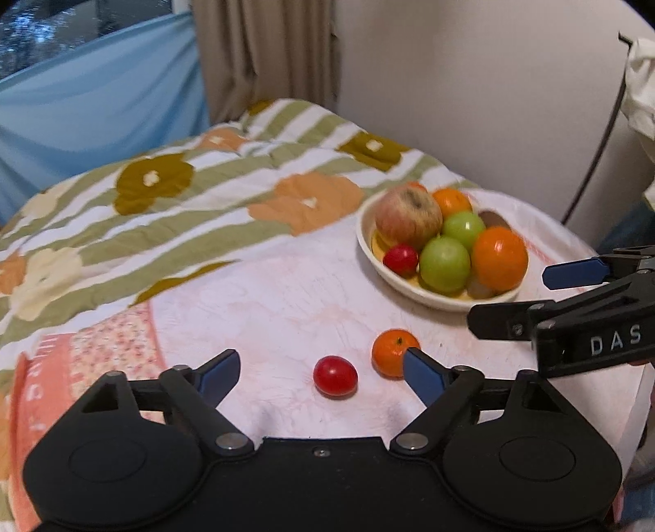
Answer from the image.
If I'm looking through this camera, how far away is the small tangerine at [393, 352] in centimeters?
22.0 centimetres
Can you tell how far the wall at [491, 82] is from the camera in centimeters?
70.4 centimetres
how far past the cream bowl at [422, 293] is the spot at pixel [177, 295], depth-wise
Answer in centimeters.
4.0 centimetres
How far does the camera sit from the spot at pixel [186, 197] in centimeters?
70.5 centimetres
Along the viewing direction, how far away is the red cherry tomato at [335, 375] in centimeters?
21.1 centimetres
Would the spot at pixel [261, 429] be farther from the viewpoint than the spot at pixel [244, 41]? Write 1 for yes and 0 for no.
0
